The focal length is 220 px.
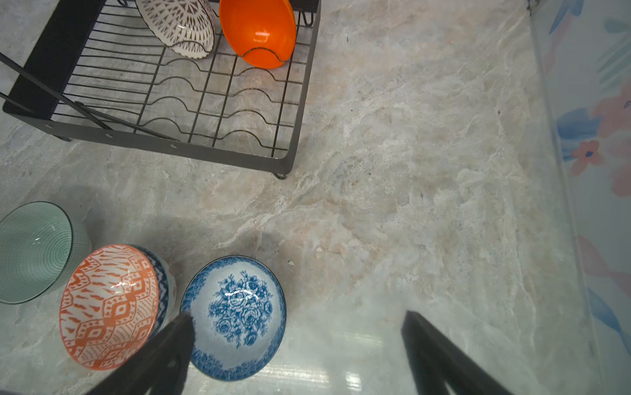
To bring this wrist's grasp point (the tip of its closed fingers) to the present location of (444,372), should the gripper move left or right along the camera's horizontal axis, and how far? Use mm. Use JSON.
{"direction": "right", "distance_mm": 47}

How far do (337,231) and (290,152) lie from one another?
122mm

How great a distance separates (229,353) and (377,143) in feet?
1.08

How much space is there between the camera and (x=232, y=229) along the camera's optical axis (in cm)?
31.8

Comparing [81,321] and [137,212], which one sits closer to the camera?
[81,321]

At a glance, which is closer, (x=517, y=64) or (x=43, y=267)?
(x=43, y=267)

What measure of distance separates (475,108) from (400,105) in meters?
0.11

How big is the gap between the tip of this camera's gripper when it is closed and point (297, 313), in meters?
0.21

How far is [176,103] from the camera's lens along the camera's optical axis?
36.8cm

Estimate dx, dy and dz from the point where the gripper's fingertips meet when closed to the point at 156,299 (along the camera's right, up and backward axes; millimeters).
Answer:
(-146, -48, -135)

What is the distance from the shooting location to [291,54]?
352 mm

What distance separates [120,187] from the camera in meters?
0.34

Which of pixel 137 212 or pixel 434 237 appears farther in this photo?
pixel 137 212

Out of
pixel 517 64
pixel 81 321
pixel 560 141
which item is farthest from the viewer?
pixel 517 64

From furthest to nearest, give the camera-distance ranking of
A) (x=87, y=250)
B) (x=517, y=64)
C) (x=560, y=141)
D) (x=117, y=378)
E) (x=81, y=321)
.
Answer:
1. (x=517, y=64)
2. (x=560, y=141)
3. (x=87, y=250)
4. (x=81, y=321)
5. (x=117, y=378)

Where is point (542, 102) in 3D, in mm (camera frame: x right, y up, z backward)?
(375, 137, -339)

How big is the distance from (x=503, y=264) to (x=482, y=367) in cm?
12.1

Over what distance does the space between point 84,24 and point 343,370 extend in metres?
0.65

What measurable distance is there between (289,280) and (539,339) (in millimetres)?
312

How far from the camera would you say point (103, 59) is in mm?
401

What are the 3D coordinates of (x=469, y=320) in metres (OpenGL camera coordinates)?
(0.215, -0.144, -0.276)

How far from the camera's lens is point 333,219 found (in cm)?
31.4

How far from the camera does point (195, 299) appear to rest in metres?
0.26

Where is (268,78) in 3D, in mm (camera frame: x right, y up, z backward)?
(-49, 183, -363)

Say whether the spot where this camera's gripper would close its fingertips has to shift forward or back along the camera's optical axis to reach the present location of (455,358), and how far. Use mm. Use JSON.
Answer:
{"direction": "back", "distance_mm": 28}

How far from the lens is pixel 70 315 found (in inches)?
9.61

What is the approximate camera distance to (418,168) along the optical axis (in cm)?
32.5
